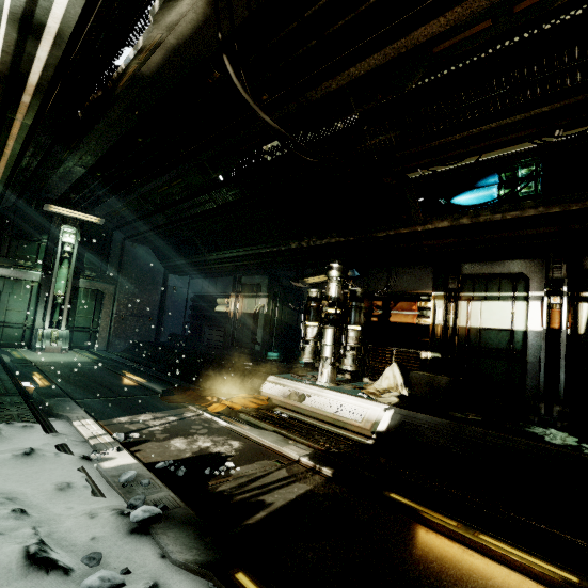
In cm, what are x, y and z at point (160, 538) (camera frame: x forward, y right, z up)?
(221, -86, -159)

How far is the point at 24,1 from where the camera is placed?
305 cm

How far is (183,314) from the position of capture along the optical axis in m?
14.3

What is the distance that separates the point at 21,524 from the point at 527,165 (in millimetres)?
6883

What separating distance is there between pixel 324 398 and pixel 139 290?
972 centimetres

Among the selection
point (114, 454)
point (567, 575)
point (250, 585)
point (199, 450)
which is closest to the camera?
point (250, 585)

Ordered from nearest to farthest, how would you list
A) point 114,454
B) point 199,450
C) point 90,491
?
point 90,491 → point 114,454 → point 199,450

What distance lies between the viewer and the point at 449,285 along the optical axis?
6.69 metres

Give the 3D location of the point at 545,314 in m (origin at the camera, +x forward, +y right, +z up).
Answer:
(5.32, 3.99, -0.33)

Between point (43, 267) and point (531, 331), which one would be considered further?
point (43, 267)

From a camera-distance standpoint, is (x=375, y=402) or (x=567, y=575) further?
(x=375, y=402)

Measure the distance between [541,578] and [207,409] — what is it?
4.51 m

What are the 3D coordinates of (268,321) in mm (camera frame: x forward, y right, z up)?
(10582, -779, -874)

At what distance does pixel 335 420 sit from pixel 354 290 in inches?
92.5

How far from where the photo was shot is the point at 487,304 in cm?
615

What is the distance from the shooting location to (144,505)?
7.94 feet

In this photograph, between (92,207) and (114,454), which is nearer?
(114,454)

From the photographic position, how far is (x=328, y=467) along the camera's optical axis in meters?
3.61

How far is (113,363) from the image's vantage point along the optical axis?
940 cm

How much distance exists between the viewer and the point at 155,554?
6.80 ft

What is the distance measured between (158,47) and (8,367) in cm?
714

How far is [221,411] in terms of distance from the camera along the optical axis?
586cm

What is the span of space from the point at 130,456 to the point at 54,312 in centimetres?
953
